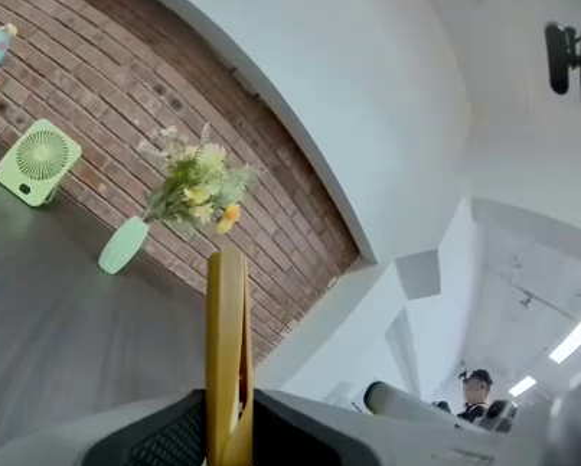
distance camera to the spot at pixel column 407, row 345 (mm): 1831
the spot at pixel column 227, row 130 z-depth (mm): 724
estimated depth of the spot at pixel column 394, row 178 (mm): 1067
range to the spot at pixel column 110, row 306 (mm): 247
